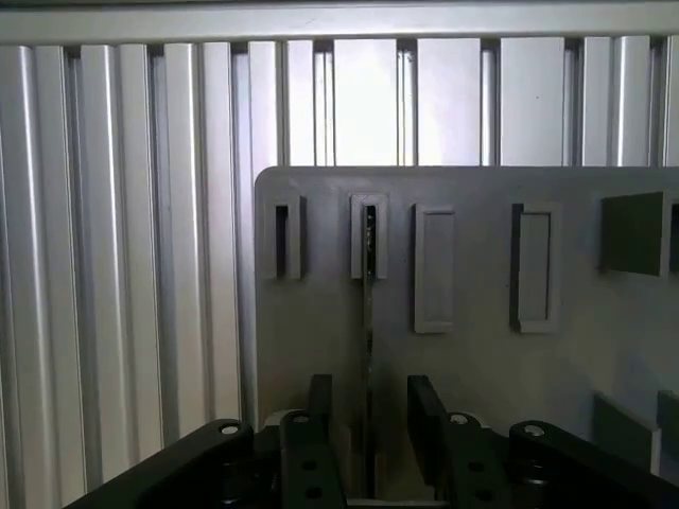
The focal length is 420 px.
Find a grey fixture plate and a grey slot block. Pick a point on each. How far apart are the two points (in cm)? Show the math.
Grey fixture plate: pixel (611, 344), depth ≈ 19.6 cm
Grey slot block: pixel (435, 222), depth ≈ 18.6 cm
Difference across the image ≈ 10.3 cm
Depth difference = 19.6 - 18.6 = 1.0 cm
Straight-line distance = sqrt(difference across the image^2 + depth difference^2) = sqrt(10.3^2 + 1.0^2) = 10.3 cm
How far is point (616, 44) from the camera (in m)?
0.197
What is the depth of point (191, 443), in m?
0.092
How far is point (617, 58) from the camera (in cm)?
19.7
